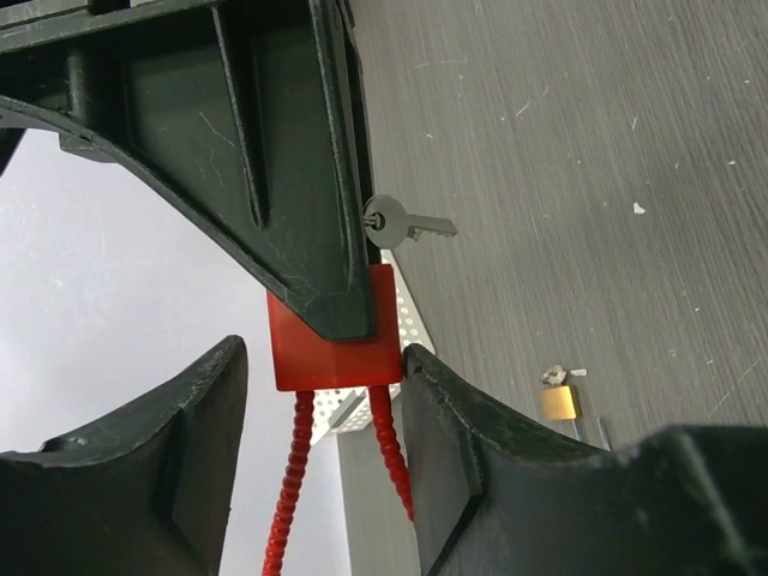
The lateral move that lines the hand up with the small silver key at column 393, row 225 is 19 mm right.
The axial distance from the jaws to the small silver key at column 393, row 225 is 16 mm.
